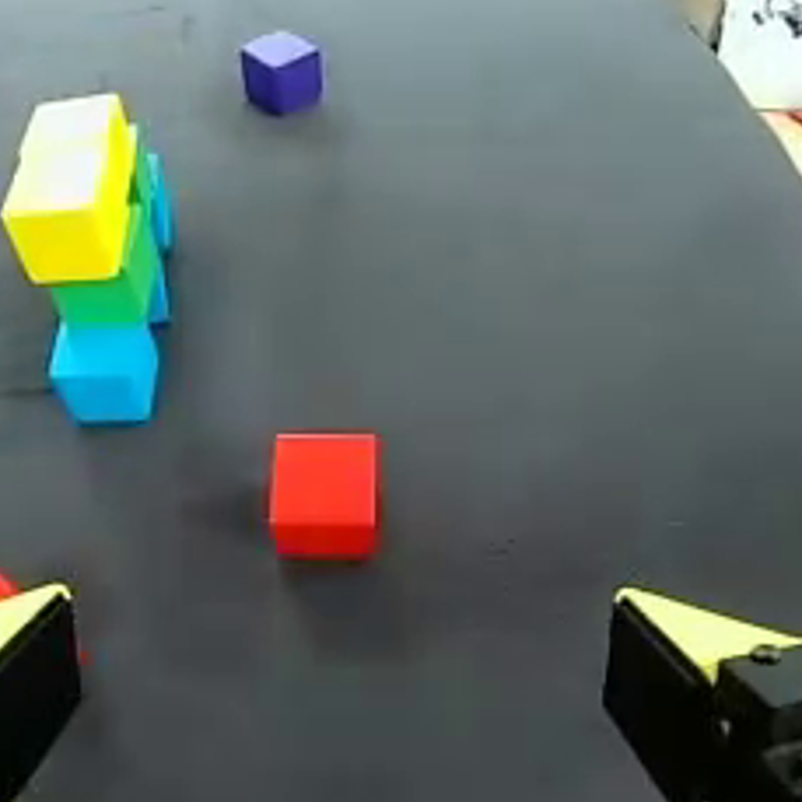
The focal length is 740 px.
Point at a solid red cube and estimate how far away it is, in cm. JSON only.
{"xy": [323, 509], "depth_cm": 21.3}
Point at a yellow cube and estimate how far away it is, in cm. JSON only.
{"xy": [68, 194], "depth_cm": 20.8}
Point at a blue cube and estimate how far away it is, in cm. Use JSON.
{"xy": [99, 365], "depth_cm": 24.1}
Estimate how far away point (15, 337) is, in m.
0.289
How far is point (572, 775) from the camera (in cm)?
18.2
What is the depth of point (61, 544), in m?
0.233
